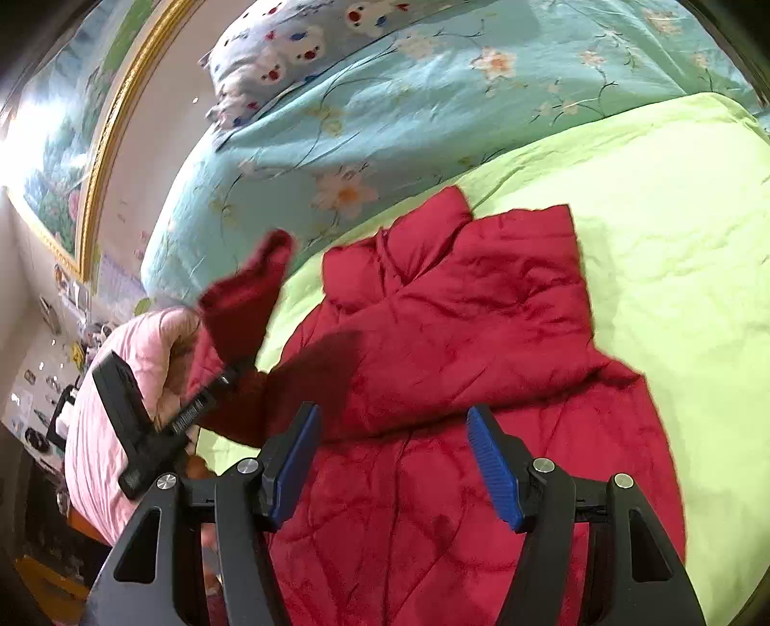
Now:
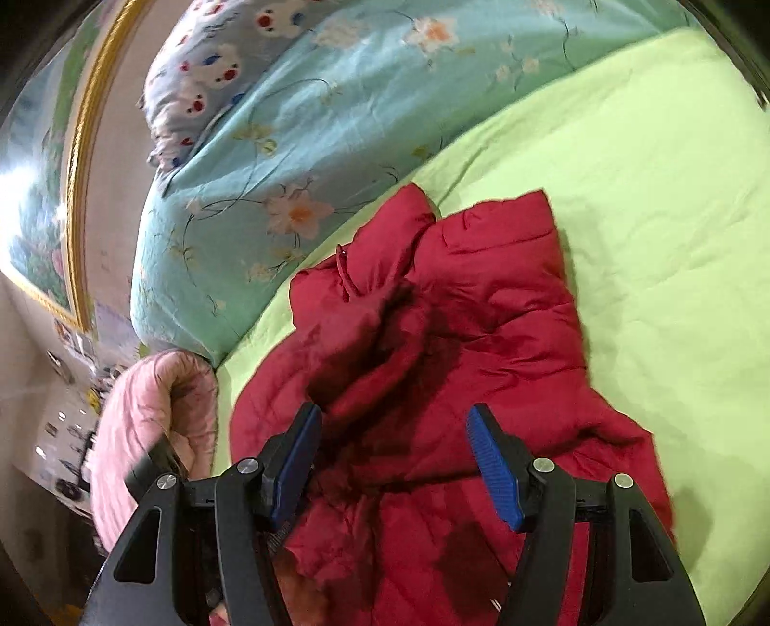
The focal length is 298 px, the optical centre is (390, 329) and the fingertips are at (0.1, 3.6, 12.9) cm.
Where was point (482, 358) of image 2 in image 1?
[506, 322]
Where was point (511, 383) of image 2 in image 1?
[531, 339]
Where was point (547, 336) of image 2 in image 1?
[564, 309]
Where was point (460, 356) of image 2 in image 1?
[488, 320]
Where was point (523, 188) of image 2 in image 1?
[552, 202]
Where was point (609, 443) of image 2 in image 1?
[609, 387]
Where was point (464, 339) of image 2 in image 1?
[492, 308]
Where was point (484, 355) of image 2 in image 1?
[508, 320]
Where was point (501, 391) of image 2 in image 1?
[521, 345]
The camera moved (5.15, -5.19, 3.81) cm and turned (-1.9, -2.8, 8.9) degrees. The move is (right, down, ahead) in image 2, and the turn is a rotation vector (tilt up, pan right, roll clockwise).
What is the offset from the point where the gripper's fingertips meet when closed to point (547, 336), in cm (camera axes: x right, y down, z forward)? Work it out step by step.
Match in image 1: (564, 309)
Lens distortion: too large to triangulate
Estimated depth ≈ 15.6 cm
Right of the camera ≈ 9.2 cm
Down from the camera ≈ 0.4 cm
From the fingertips = (right, down, depth) − fingertips = (9.2, 0.4, 15.6) − (0.1, 3.6, 12.9) = (9.1, -3.2, 2.7) cm
If I closed now, would that point be between the fingertips? no
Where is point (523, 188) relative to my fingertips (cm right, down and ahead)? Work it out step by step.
Match in image 1: (552, 202)
Lens distortion: too large to triangulate
Estimated depth ≈ 25.9 cm
Right of the camera ≈ 13.7 cm
Down from the camera ≈ -14.5 cm
From the fingertips = (right, down, depth) − fingertips = (13.7, -14.5, 25.9) − (0.1, 3.6, 12.9) = (13.6, -18.1, 13.0) cm
If I closed now, would that point be between the fingertips? no
